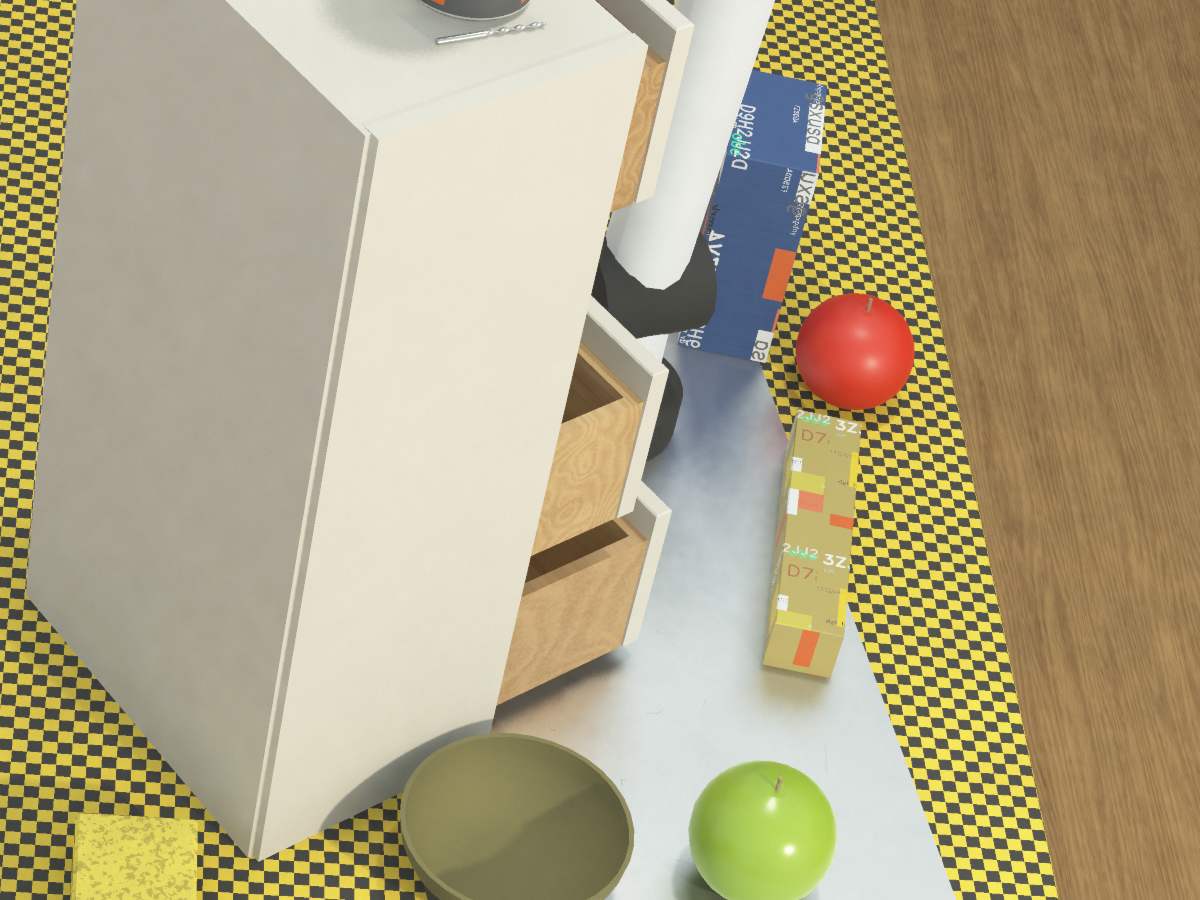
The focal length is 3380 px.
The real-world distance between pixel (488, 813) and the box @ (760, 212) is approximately 0.47 m.
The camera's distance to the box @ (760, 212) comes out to 2.19 m.
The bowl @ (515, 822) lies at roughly 1.94 m from the camera.
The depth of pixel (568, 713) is 2.01 m.
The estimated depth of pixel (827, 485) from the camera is 2.14 m.
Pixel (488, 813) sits 1.93 m from the camera.
